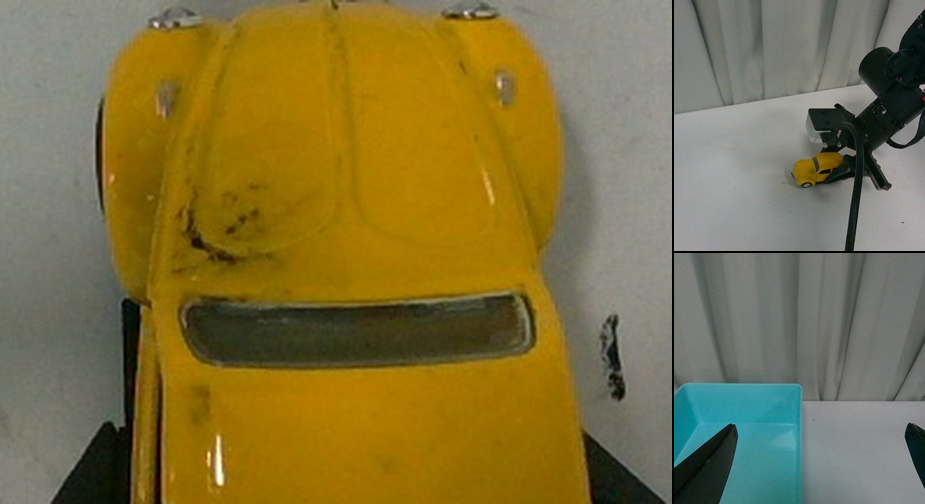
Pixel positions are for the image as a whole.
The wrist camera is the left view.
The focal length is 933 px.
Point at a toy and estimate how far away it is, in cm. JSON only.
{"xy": [349, 435], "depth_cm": 7.7}
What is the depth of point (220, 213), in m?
0.09
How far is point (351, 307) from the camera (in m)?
0.08
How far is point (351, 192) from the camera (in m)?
0.09
